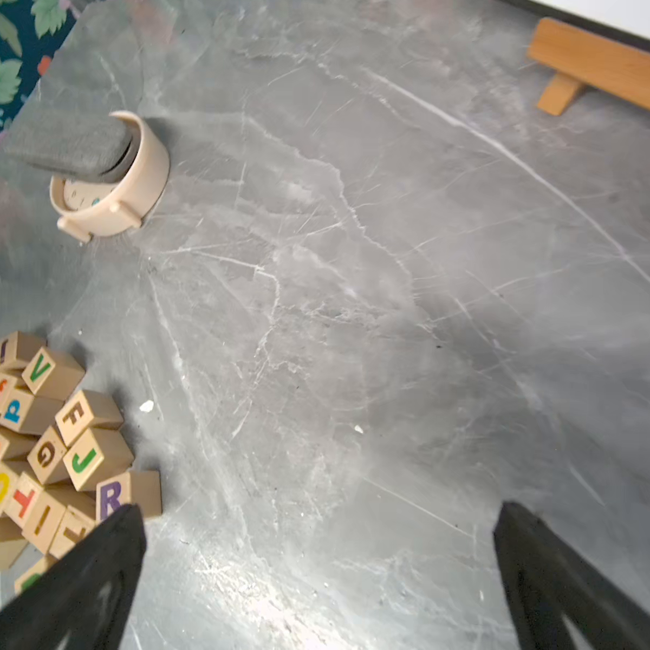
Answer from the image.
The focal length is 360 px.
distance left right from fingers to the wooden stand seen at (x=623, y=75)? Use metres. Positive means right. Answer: 0.174
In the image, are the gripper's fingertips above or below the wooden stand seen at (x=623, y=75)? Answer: below
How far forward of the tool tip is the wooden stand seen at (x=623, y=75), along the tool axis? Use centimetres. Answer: 17.8
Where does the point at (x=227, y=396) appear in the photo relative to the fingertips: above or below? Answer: above
